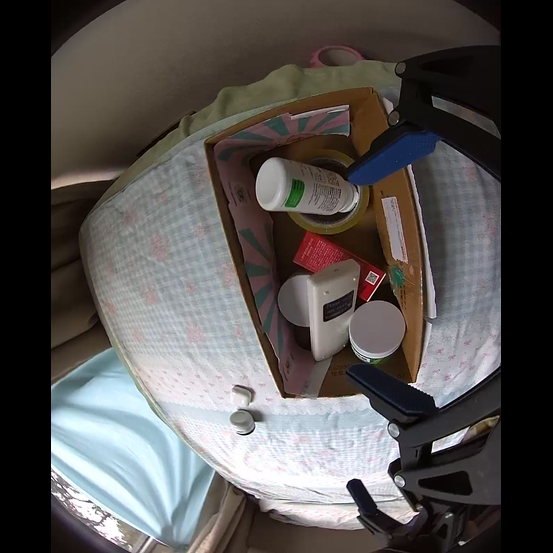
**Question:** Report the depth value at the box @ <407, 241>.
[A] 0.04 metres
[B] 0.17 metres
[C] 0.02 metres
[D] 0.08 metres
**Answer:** B

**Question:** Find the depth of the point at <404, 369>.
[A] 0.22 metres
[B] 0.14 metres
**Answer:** A

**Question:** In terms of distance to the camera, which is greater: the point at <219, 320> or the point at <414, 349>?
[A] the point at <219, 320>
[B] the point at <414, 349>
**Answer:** A

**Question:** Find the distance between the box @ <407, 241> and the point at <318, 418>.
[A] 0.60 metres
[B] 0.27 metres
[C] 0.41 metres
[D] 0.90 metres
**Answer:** C

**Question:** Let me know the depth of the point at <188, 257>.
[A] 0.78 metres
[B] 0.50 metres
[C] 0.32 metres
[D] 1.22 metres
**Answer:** C

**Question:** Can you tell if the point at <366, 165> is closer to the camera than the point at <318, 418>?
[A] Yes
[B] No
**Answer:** A

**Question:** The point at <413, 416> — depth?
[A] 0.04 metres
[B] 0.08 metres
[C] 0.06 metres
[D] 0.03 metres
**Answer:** C

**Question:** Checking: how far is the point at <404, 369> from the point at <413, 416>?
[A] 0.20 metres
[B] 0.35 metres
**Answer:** A

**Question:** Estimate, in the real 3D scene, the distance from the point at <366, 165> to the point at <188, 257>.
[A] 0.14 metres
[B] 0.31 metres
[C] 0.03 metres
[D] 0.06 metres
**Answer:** B

